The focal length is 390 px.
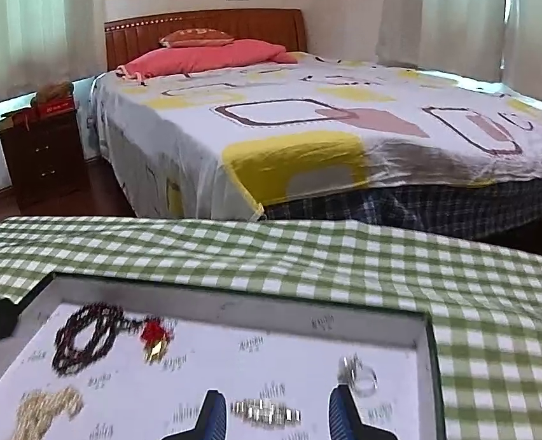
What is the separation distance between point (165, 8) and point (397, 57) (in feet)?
4.853

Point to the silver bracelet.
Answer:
(267, 412)

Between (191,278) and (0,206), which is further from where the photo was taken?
(0,206)

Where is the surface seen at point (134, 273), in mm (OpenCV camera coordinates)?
(-137, 49, 372)

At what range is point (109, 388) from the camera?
0.794ft

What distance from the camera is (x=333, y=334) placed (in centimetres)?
28.1

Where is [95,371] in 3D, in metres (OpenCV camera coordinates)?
(-0.134, 0.108, 0.256)

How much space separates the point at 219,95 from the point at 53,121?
1386mm

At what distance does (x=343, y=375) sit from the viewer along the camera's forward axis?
250 mm

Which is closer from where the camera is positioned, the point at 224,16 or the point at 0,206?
the point at 0,206

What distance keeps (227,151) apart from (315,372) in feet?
1.102

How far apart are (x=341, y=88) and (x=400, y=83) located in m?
0.410

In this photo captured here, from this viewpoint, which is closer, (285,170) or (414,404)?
(414,404)

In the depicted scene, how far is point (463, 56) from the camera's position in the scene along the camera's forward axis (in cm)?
150.8

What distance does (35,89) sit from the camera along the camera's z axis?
76.72 inches

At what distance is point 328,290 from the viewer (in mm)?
325

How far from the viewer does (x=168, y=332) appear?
289 millimetres

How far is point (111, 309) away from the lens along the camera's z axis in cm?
31.0
